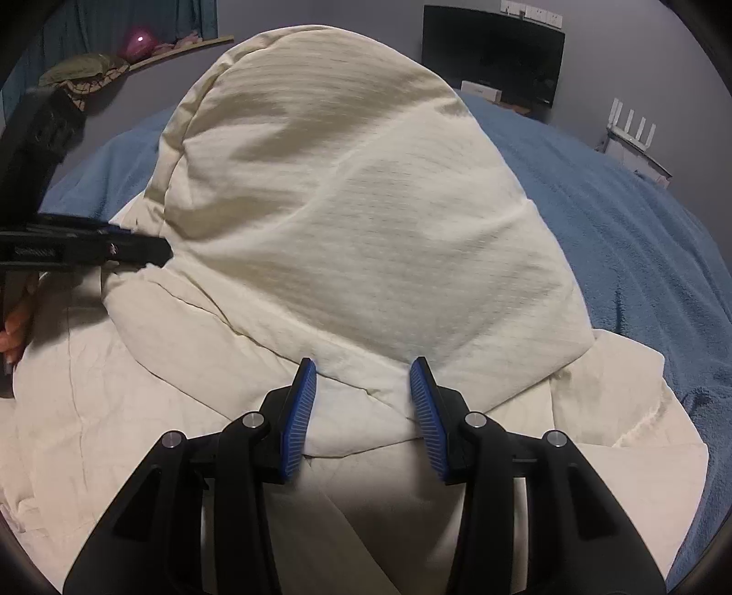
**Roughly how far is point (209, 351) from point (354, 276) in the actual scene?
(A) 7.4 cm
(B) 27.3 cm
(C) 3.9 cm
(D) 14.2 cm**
A

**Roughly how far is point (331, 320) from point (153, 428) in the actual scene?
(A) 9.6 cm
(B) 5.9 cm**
A

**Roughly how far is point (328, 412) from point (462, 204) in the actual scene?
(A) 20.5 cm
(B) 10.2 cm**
B

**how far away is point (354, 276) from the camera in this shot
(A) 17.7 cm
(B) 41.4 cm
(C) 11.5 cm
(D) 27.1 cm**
C

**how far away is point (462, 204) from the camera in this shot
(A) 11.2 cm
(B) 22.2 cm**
A

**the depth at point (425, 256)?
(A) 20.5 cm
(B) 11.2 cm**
B

